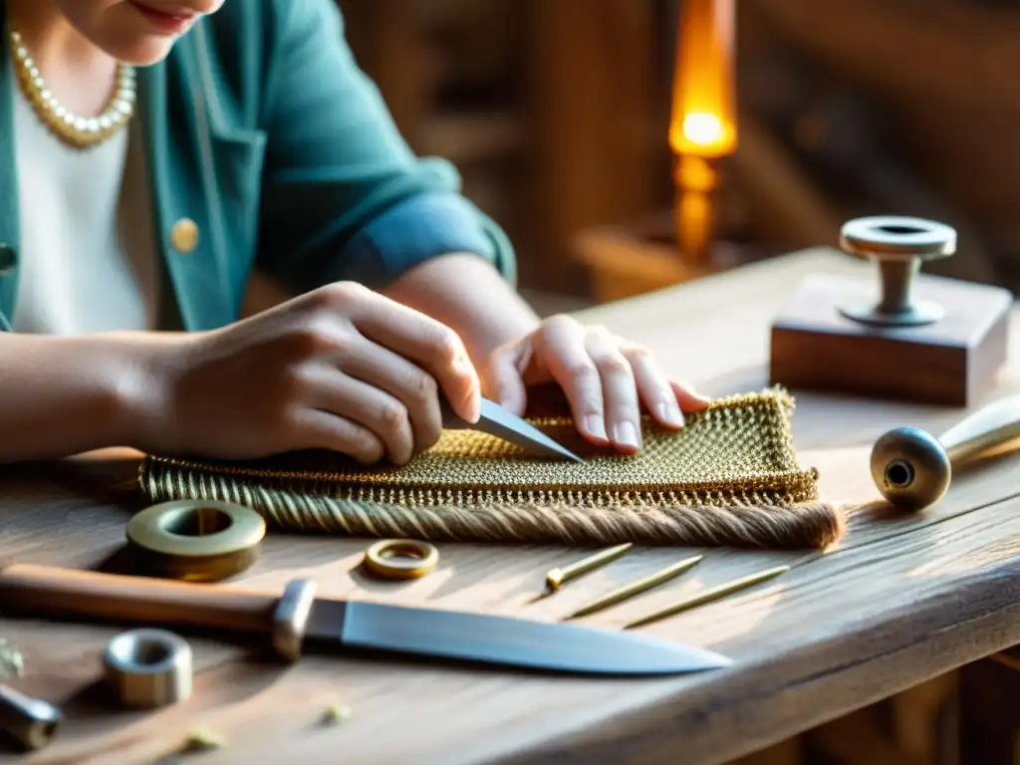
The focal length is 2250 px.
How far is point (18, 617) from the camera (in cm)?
101.0
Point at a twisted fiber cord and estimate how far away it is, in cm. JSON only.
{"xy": [515, 520], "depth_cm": 108.3}
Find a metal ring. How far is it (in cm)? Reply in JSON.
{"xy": [196, 539], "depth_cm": 104.1}
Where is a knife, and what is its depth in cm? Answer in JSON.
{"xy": [507, 429], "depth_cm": 114.7}
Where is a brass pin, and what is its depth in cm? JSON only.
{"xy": [709, 595], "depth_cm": 102.3}
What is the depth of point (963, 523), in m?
1.108
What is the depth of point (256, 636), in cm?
99.5
